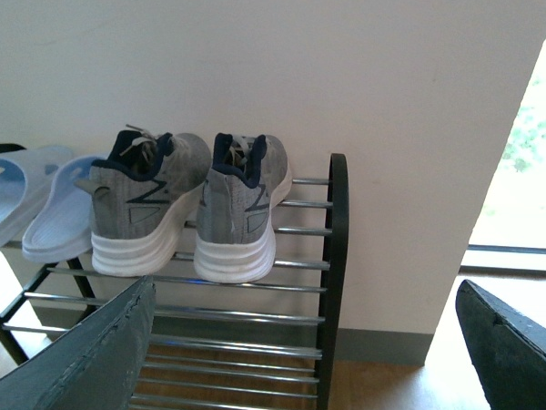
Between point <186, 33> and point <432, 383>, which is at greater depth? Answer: point <432, 383>
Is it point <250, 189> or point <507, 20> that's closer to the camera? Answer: point <250, 189>
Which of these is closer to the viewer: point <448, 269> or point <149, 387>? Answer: point <448, 269>
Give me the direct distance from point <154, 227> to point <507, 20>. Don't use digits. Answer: forty-eight centimetres
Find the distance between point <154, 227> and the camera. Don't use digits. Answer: thirty-eight centimetres
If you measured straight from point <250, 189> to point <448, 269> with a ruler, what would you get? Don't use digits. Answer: forty-seven centimetres
